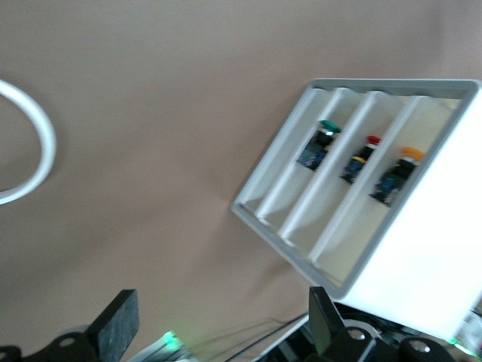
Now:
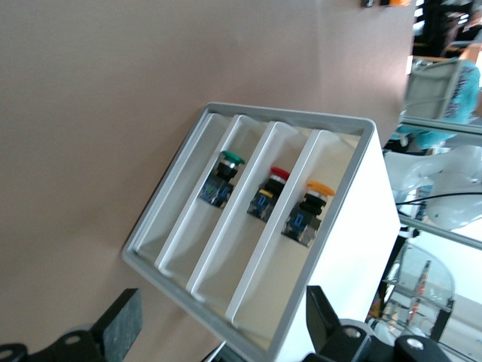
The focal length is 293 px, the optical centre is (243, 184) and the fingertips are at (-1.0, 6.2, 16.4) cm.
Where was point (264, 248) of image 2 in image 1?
[348, 204]
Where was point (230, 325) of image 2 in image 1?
[312, 265]
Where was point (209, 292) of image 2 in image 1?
[299, 242]
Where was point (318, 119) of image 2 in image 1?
[418, 85]
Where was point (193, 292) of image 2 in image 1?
[284, 238]
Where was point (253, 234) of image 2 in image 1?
[343, 197]
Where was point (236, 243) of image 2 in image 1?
[326, 204]
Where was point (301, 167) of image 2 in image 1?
[394, 132]
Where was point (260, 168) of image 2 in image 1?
[356, 136]
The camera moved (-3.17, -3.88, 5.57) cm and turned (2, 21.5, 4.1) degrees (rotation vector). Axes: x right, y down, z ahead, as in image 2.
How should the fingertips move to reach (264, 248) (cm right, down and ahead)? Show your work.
In image 1: (348, 204)
Lens distortion: small
Without the rotation = (348, 204) rotated by (-2, -21.5, -4.1) degrees = (235, 210)
Parallax in y = 210 - 248 = -38 px
Pixels from centre = 210 - 184 = 26 px
Depth = (focal length * move down - pixels from centre * move ahead) / parallax = (293 * (-3.88) - 26 * 5.57) / (-38) = (-1136.84 - 144.82) / (-38) = -1281.66 / (-38) = 33.7 cm
Right of the camera = (x - centre x) * depth / focal length = (264 - 243) * 33.7 / 293 = 2.4 cm
Down from the camera = (y - centre y) * depth / focal length = (248 - 184) * 33.7 / 293 = 7.4 cm
Offset = (right, down, depth) - fingertips = (2.4, 7.4, 33.7) - (-1.0, 6.2, 16.4) = (3.4, 1.2, 17.3) cm
If I closed now, would that point be between the fingertips? no
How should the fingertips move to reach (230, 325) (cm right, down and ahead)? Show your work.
In image 1: (312, 265)
Lens distortion: small
Without the rotation = (312, 265) rotated by (-2, -21.5, -4.1) degrees = (207, 273)
Parallax in y = 273 - 325 = -52 px
Pixels from centre = 273 - 184 = 89 px
Depth = (focal length * move down - pixels from centre * move ahead) / parallax = (293 * (-3.88) - 89 * 5.57) / (-52) = (-1136.84 - 495.73) / (-52) = -1632.57 / (-52) = 31.4 cm
Right of the camera = (x - centre x) * depth / focal length = (230 - 243) * 31.4 / 293 = -1.4 cm
Down from the camera = (y - centre y) * depth / focal length = (325 - 184) * 31.4 / 293 = 15.1 cm
Offset = (right, down, depth) - fingertips = (-1.4, 15.1, 31.4) - (-1.0, 6.2, 16.4) = (-0.4, 8.9, 15.0) cm
If I closed now, would that point be between the fingertips? no
